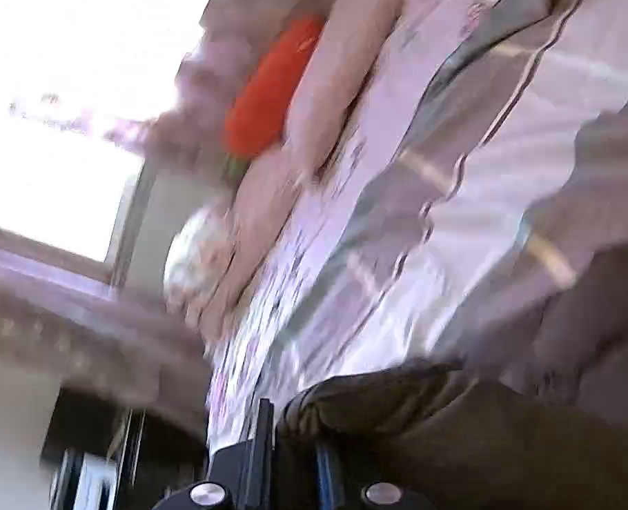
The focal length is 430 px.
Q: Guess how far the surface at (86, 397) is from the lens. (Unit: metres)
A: 2.06 m.
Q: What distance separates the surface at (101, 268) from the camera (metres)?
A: 1.82 m.
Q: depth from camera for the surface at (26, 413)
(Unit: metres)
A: 1.84 m.
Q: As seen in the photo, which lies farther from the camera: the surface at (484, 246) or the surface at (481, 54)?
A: The surface at (481, 54).
